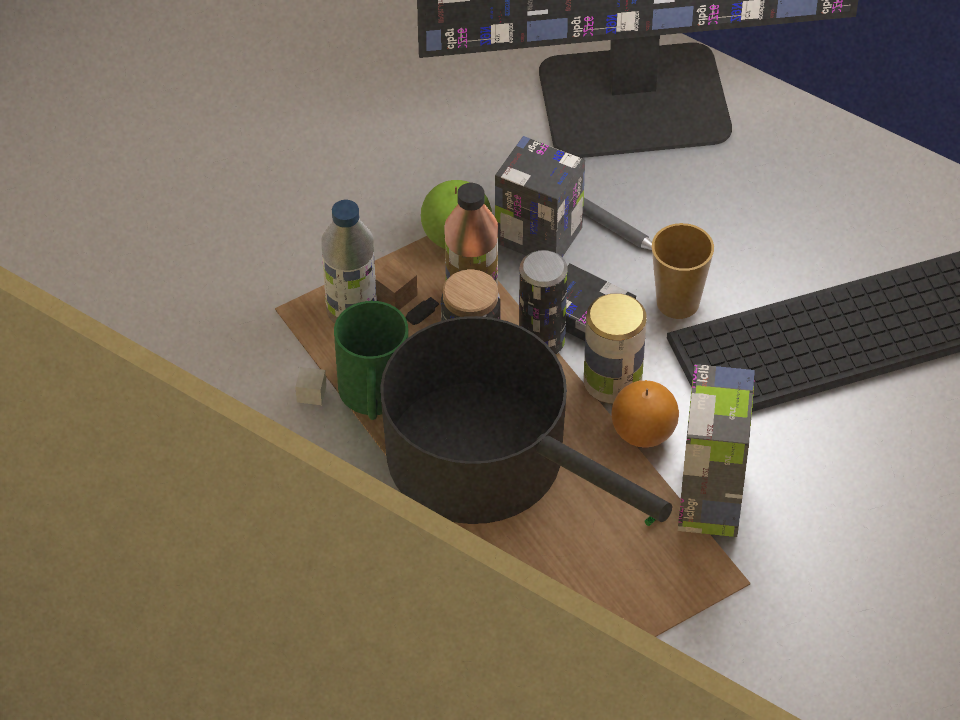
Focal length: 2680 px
Query: Please tell me the depth of the bottle seen at (347, 260) as seen from the camera. I need it in centimetres. Round it. Number only.
Result: 298
Query: Range to the can seen at (544, 297)? I need it in centimetres. Round it. Number only.
Result: 296
Query: Does the spot at pixel (681, 137) fall at a range of less than 200 centimetres from the camera? True or false?
Result: false
Query: From where this photo was taken, how far away is the pot seen at (484, 423)? I need it in centimetres. Round it. Number only.
Result: 299
Query: How much depth separates the box seen at (539, 198) from the spot at pixel (706, 40)? I need it in centimetres. Round it. Number only.
Result: 142
Query: Is the spot at pixel (401, 274) set back farther from the camera than the spot at pixel (260, 458)? True or false?
Result: true
Query: Is the spot at pixel (841, 180) farther from the camera than the spot at pixel (438, 604), or is it the other way around?
Result: spot at pixel (841, 180)
Query: Say the depth of the spot at pixel (523, 196). I need it in centimetres. Round it. Number only.
Result: 307
